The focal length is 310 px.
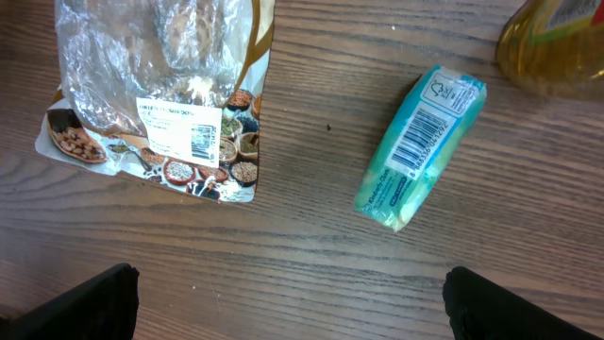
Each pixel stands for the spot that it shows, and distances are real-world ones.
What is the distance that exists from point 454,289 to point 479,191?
10.9cm

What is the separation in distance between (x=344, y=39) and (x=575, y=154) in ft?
0.453

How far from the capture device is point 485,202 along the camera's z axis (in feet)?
0.585

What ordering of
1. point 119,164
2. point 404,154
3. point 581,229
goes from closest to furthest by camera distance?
point 404,154 → point 581,229 → point 119,164

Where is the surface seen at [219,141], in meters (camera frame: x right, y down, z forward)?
(-0.050, -0.017, 0.193)

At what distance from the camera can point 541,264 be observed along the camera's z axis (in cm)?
17.9

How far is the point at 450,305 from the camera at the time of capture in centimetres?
9.2

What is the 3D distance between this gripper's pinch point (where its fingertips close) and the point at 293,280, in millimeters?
143

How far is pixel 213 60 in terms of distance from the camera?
18.3 centimetres

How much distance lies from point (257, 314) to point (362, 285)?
0.304ft

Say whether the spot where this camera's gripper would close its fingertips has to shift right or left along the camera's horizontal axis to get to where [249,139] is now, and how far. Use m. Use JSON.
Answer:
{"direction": "left", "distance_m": 0.032}

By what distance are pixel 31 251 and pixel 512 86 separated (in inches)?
16.83

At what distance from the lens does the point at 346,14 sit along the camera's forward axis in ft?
0.568

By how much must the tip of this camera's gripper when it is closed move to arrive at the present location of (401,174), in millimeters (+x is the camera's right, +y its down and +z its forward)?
(46, -32, 44)

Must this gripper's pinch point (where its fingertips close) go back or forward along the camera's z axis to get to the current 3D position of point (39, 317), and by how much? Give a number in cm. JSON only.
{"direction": "back", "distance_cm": 3.2}

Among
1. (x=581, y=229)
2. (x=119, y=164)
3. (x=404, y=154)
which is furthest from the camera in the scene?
(x=119, y=164)

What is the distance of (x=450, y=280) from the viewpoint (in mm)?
92

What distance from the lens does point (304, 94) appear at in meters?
0.191

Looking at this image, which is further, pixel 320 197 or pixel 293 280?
pixel 293 280

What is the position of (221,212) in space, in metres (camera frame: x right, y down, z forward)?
(-0.059, 0.034, 0.231)

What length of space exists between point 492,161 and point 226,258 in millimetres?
194

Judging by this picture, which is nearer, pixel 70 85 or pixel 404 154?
pixel 404 154

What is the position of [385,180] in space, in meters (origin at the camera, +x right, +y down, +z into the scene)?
(0.039, 0.006, 0.140)

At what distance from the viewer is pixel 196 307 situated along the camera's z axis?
0.862 ft

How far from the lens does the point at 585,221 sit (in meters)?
0.167

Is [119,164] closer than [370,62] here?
No

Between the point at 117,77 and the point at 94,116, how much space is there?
1.31 inches
